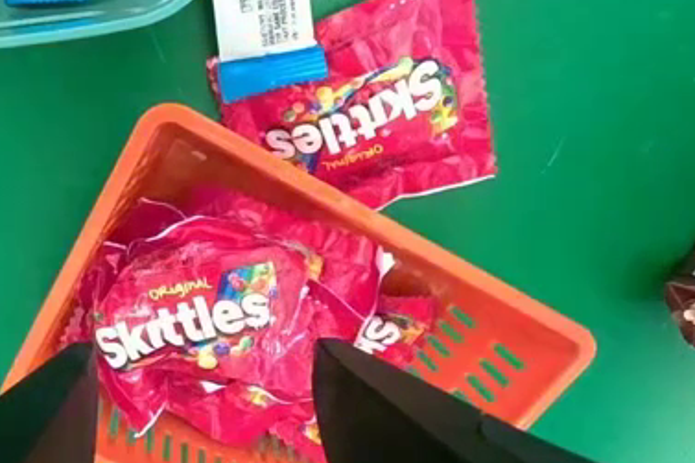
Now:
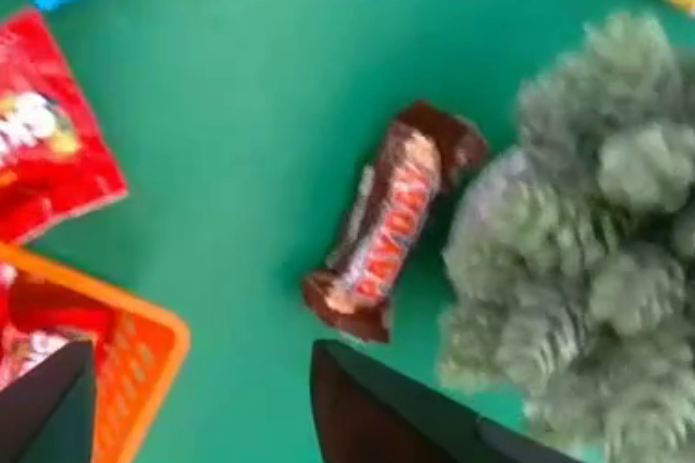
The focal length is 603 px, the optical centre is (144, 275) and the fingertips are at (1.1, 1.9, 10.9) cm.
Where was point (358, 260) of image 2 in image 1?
out of view
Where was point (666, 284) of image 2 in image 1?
out of view
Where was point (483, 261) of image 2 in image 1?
out of view
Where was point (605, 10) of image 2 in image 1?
out of view
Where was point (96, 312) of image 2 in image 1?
[427, 299]
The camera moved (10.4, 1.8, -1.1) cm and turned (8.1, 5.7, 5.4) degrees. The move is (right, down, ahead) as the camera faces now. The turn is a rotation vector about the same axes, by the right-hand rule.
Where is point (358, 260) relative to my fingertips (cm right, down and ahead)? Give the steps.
Same point in image 1: out of view, so can't triangulate
Depth by eye ≈ 23.4 cm
Right of the camera = (x − centre x) × depth / focal length = (358 − 144) × 23.4 / 603 = 8.3 cm
Down from the camera = (y − centre y) × depth / focal length = (260 − 275) × 23.4 / 603 = -0.6 cm
Offset = (right, down, depth) − fingertips = (8.3, -0.6, 23.4) − (1.1, 1.9, 10.9) = (7.2, -2.5, 12.5) cm
Would the fingertips close on that exact spot? no
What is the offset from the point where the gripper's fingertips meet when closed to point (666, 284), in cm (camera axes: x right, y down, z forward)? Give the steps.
Same point in image 1: out of view, so can't triangulate
Depth by eye ≈ 14.4 cm
Right of the camera ≈ 12.7 cm
Down from the camera ≈ 0.2 cm
Offset = (right, down, depth) − fingertips = (12.7, 0.2, 14.4) − (1.1, 1.9, 10.9) = (11.6, -1.7, 3.5) cm
Would the fingertips close on that exact spot? no
